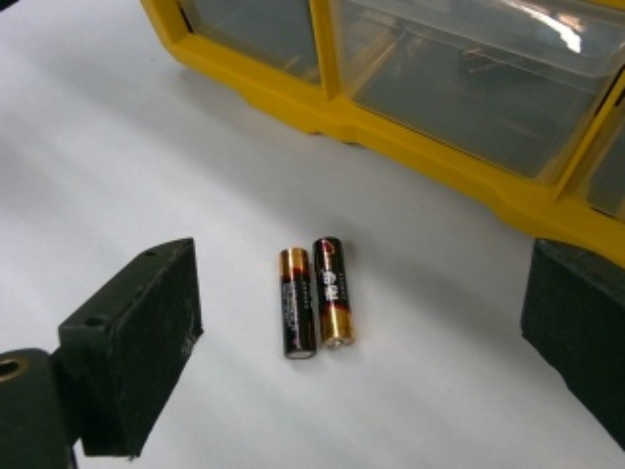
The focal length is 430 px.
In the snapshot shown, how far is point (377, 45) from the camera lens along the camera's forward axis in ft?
0.599

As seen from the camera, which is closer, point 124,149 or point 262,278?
point 262,278

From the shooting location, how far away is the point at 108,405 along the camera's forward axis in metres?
0.067

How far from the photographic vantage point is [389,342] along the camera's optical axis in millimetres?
181

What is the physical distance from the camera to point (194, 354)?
0.192 m

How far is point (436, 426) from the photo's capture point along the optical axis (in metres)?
0.161

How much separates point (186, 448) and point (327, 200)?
0.131 meters

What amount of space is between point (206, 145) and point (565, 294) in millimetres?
220

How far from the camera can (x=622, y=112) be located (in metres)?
0.132

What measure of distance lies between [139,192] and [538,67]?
0.686 ft

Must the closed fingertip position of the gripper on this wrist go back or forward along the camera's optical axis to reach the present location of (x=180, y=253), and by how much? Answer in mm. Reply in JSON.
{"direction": "back", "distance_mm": 22}

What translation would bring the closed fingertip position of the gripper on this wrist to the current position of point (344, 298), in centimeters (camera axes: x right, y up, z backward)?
(0.2, -2.1, -7.1)

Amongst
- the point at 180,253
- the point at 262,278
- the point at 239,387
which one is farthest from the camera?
the point at 262,278

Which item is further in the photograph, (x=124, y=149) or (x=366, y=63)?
(x=124, y=149)

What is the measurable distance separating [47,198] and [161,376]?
0.225 meters

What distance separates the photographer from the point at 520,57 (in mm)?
144

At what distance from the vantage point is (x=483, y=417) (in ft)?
0.526

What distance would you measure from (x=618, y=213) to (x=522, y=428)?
3.61 inches

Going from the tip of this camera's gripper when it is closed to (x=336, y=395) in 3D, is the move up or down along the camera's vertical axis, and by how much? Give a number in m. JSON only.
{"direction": "down", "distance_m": 0.059}

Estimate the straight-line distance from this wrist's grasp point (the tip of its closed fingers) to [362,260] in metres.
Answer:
0.092

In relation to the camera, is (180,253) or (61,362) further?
(180,253)

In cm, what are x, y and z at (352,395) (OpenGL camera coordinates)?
(1.6, -6.6, -17.2)

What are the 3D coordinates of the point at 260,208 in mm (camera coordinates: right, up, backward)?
(-28, 14, -229)

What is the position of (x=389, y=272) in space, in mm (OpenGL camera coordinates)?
(36, -18, -197)

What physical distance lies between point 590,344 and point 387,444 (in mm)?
104

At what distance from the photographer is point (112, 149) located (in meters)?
0.271

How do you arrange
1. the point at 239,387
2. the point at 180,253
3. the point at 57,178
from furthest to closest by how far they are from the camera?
the point at 57,178 → the point at 239,387 → the point at 180,253
